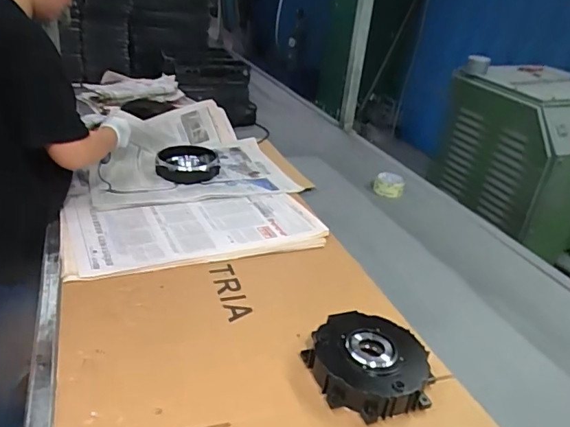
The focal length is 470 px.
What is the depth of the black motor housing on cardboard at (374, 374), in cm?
72.2
